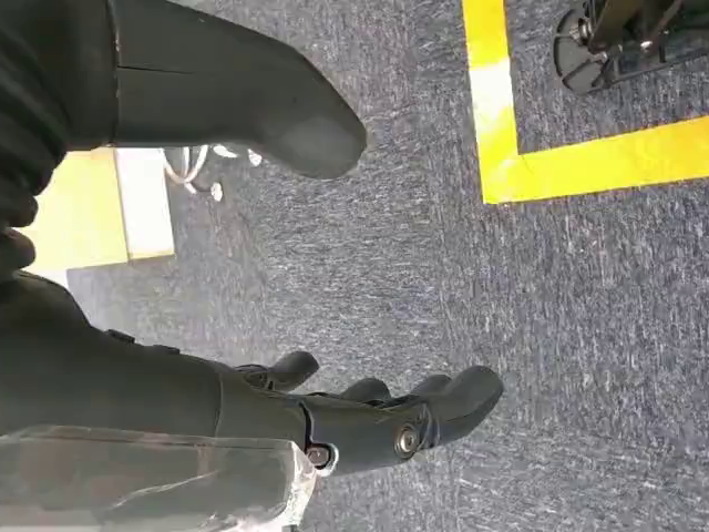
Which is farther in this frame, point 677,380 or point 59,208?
point 59,208

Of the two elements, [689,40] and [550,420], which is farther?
[550,420]

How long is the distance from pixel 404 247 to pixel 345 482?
1.841 feet

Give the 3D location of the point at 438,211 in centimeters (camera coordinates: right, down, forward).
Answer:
(13.3, -8.7, 76.1)

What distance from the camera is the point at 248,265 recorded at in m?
1.195

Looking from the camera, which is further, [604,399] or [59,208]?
[59,208]

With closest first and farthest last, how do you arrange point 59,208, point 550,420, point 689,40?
point 689,40 → point 550,420 → point 59,208

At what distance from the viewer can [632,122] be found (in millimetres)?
543

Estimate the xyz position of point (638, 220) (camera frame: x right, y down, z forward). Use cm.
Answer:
(33.5, -5.4, 55.3)

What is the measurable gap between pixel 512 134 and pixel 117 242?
1345mm

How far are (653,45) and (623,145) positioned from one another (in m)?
0.114

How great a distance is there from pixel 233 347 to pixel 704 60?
1164 mm

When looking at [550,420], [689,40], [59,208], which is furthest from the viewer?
[59,208]

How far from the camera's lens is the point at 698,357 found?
0.530 meters

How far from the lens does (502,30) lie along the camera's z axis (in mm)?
643

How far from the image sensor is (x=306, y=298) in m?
1.046

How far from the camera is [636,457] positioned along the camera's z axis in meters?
0.595

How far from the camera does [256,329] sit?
121.0 cm

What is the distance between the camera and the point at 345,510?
1057mm

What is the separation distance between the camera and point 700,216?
1.666 ft

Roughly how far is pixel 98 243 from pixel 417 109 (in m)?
1.208

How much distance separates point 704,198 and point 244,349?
3.483 ft

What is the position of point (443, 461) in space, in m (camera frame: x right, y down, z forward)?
(0.156, 0.343, 0.831)
